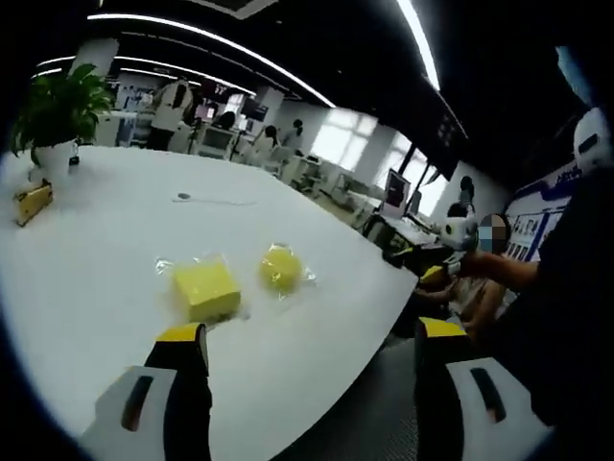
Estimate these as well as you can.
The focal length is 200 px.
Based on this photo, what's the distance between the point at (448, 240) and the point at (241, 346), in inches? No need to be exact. 17 inches
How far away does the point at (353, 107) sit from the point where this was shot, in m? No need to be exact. 4.82 metres
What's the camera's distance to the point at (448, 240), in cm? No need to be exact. 36 centimetres
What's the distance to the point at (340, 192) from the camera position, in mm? 5113 millimetres
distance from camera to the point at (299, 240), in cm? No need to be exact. 59 centimetres
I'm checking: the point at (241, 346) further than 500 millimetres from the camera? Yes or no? no
